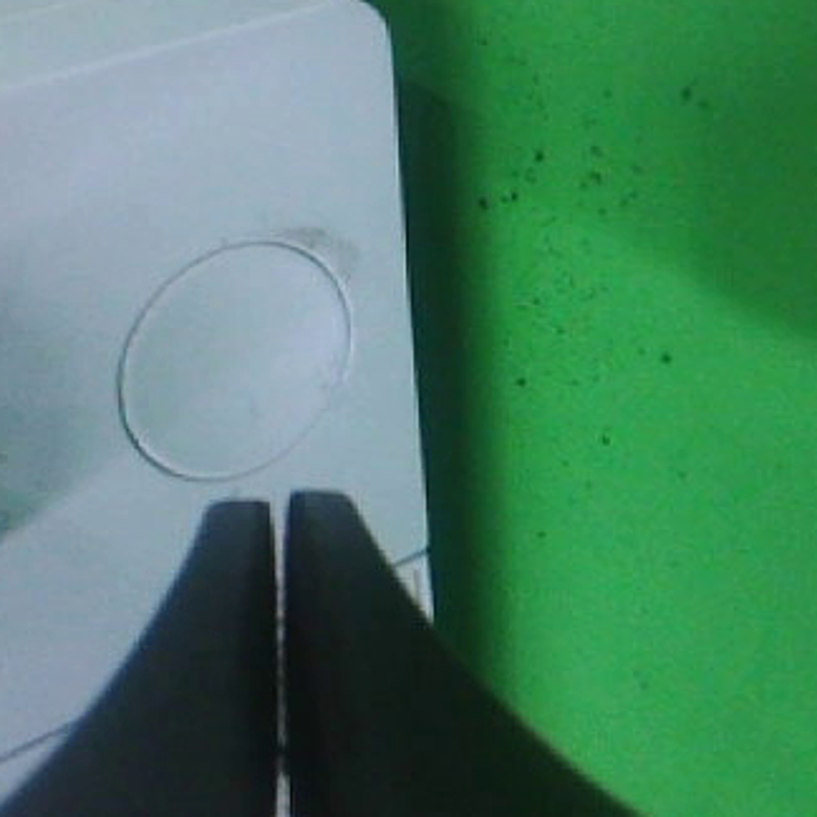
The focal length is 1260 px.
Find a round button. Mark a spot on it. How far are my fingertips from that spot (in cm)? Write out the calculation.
Where the fingertips would meet: pixel (253, 589), depth ≈ 12.0 cm
Round button: pixel (233, 361), depth ≈ 16.6 cm
Ahead = object depth − fingertip depth = 16.6 − 12.0 = 4.6 cm
Right of the fingertips ≈ -0.3 cm
Down from the fingertips ≈ -1.8 cm
Straight-line distance = √(ahead² + right² + down²) = √(4.6² + (-0.3)² + (-1.8)²) = 4.9 cm
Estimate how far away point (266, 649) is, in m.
0.092
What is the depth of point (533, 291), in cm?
17.9
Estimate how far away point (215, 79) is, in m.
0.153
